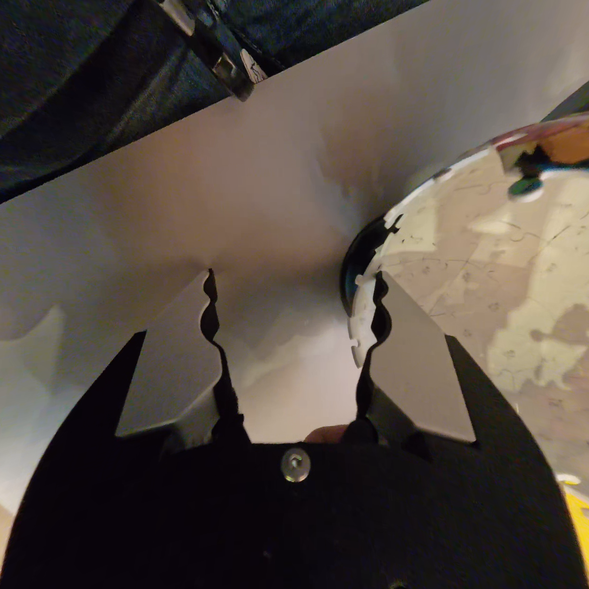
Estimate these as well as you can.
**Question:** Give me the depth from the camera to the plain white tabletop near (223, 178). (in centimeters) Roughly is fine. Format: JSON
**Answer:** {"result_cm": 14}

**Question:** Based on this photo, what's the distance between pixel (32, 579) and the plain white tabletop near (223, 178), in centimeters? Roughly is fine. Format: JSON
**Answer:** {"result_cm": 15}

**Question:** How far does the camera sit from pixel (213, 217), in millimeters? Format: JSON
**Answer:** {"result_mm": 145}

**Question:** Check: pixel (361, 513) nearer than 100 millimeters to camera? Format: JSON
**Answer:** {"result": true}

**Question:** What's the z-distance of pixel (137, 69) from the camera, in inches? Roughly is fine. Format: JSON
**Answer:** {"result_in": 5}

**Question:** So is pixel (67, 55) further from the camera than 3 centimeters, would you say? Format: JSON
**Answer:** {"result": true}

